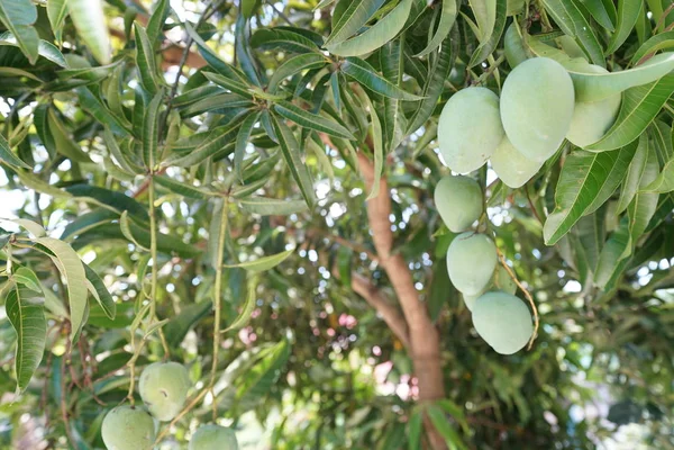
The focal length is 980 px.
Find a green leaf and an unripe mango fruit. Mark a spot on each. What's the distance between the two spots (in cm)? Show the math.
Green leaf: at (390, 104), depth ≈ 118.9 cm
Unripe mango fruit: at (537, 107), depth ≈ 94.2 cm
Gap across the image ≈ 13.2 cm
Depth gap = 118.9 - 94.2 = 24.7 cm
Distance = √(gap across the image² + depth gap²) = √(13.2² + 24.7²) = 28.0 cm
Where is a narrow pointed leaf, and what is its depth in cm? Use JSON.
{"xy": [27, 332], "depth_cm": 118.2}
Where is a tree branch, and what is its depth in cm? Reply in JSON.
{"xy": [382, 307], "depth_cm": 261.3}
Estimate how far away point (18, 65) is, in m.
1.366
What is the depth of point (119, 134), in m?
1.402
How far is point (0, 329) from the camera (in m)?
1.651
